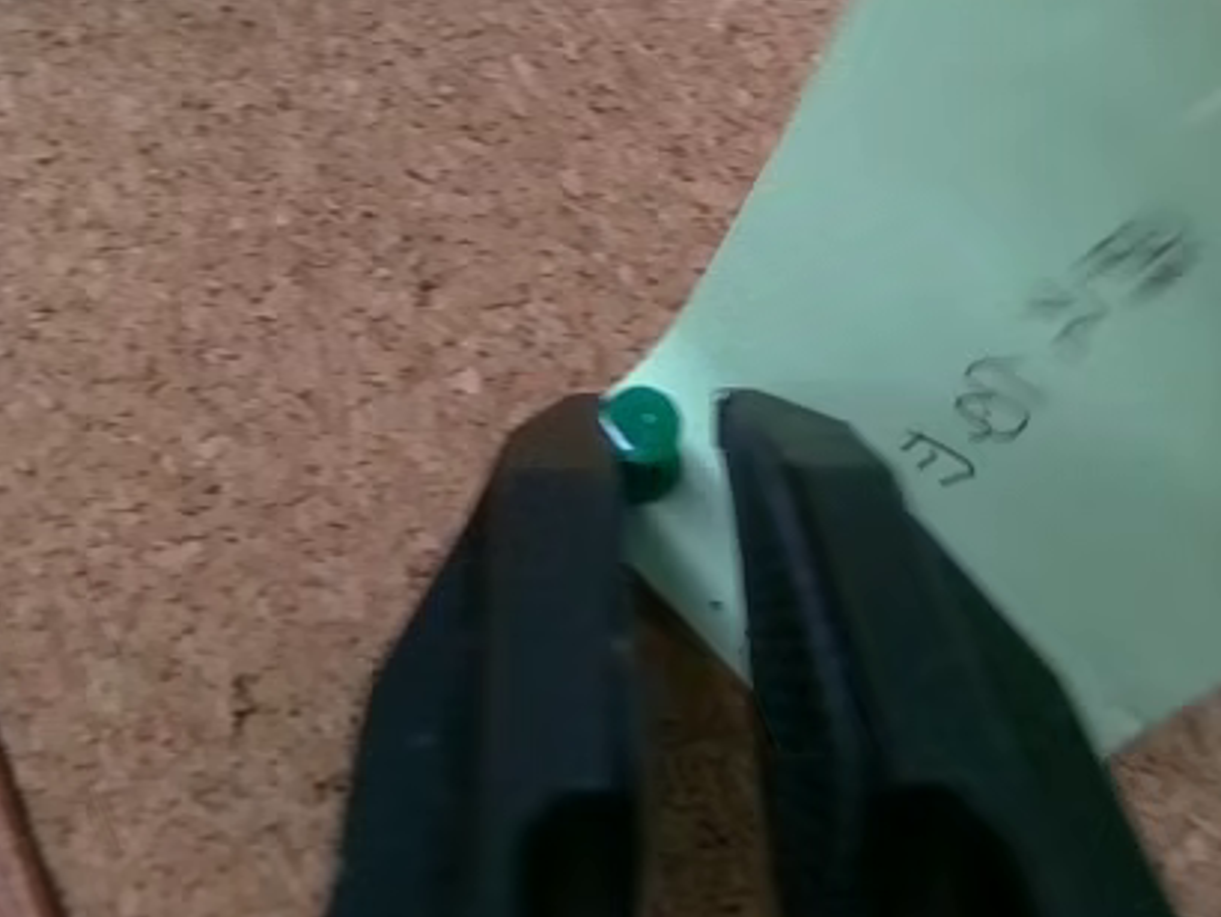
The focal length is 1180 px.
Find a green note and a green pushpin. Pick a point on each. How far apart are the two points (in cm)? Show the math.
Green note: at (1085, 397), depth ≈ 8.2 cm
Green pushpin: at (644, 424), depth ≈ 10.1 cm
Offset across the image ≈ 3.0 cm
Depth offset = 10.1 - 8.2 = 1.9 cm
Total distance = sqrt(offset across the image^2 + depth offset^2) = sqrt(3.0^2 + 1.9^2) = 3.6 cm
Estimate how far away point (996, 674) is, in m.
0.065
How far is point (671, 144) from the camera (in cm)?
12.3
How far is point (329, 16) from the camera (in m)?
0.129
